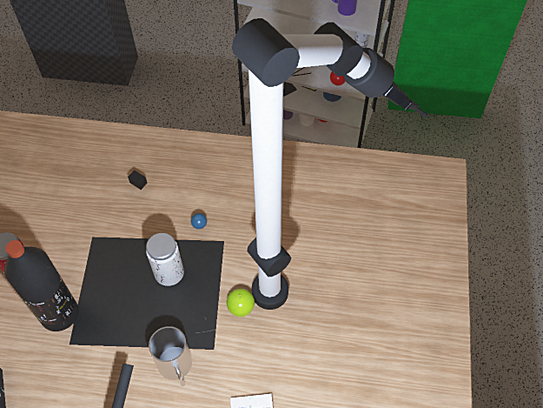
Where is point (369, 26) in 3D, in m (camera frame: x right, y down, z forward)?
(0.344, -0.621, 2.340)

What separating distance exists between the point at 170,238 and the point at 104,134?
484 mm

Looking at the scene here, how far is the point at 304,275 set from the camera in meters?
1.578

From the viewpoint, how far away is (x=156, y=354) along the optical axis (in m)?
1.440

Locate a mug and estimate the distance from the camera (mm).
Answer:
(169, 349), 1479 mm

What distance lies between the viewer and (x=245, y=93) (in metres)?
2.865

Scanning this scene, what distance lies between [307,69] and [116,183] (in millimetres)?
1223

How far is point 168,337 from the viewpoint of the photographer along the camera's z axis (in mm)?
1430

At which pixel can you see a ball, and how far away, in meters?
[198, 221], 1.618 meters

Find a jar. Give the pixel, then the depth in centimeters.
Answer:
[164,258], 145.7 centimeters

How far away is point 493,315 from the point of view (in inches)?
98.77

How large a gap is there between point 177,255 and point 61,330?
1.024 ft

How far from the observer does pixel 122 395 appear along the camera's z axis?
4.252 feet

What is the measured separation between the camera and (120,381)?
4.284ft

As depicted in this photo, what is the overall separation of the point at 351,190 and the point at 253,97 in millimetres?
786

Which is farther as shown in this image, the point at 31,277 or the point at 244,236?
the point at 244,236

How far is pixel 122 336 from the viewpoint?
4.924 ft

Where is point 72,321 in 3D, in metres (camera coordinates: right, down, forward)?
(-0.446, 0.263, 1.510)

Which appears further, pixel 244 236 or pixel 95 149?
pixel 95 149

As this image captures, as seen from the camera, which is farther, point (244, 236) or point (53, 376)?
point (244, 236)
